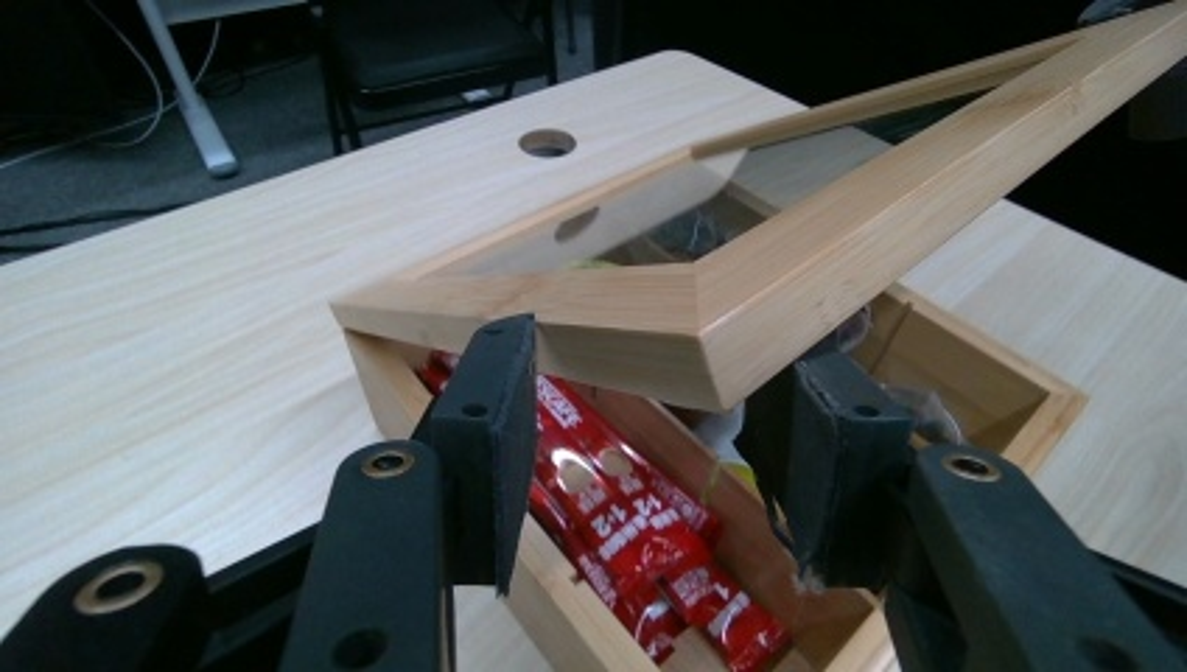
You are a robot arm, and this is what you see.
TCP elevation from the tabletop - 180 mm
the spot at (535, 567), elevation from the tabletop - 73 mm
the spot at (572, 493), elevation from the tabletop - 57 mm
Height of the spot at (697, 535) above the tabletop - 43 mm
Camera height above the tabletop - 267 mm
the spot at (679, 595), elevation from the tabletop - 40 mm
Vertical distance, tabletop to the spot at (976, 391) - 51 mm
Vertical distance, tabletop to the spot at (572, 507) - 56 mm
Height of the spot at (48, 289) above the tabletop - 0 mm
